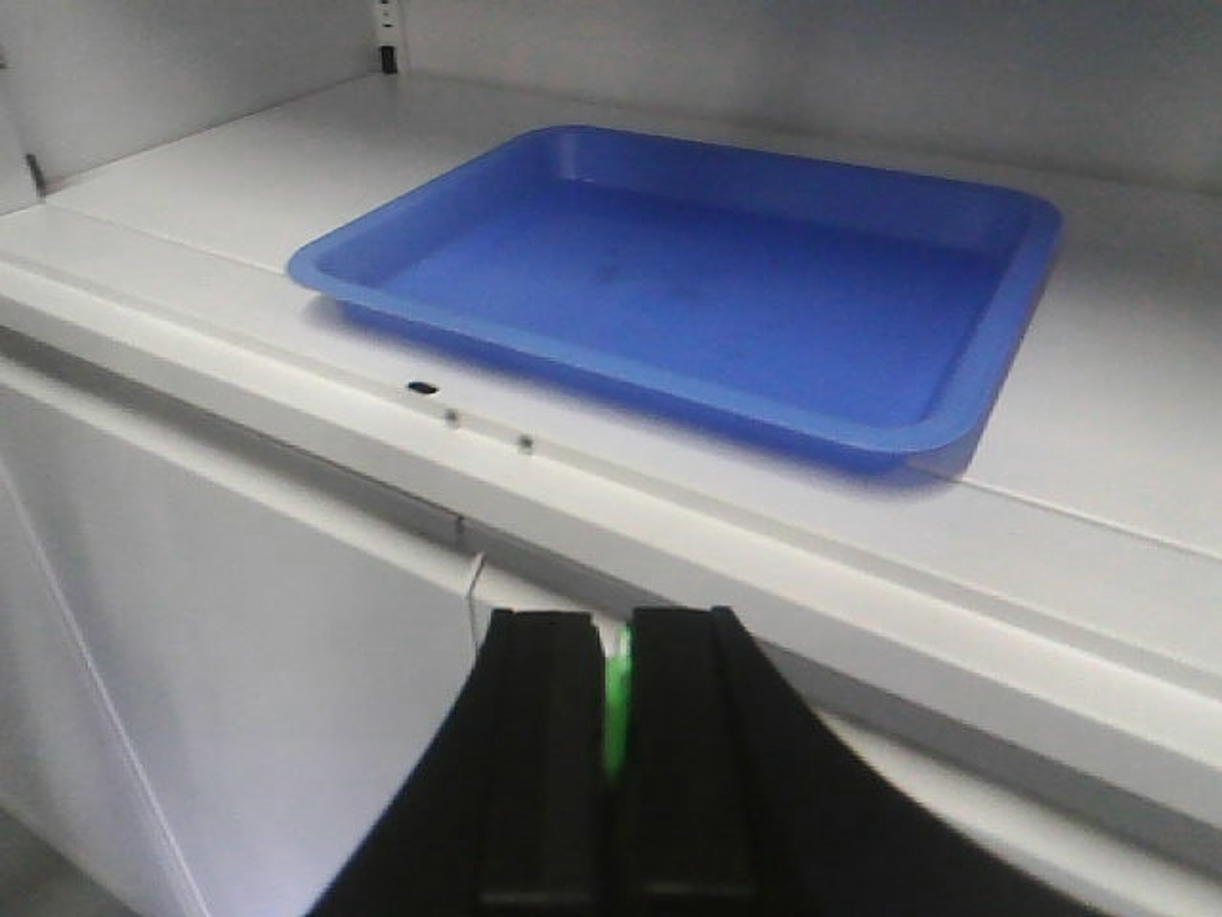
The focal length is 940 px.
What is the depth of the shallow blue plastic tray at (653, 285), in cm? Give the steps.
True size ≈ 33.2 cm
Edges: (328, 236), (1019, 341)
Size in the image = √((1019 − 328)² + (341 − 236)²) = 699 px
Depth = focal length × true size ÷ size in the image = 940 × 33.2 ÷ 699 = 44.6 cm
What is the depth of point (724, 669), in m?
0.100
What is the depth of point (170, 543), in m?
0.559
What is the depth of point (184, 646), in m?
0.622
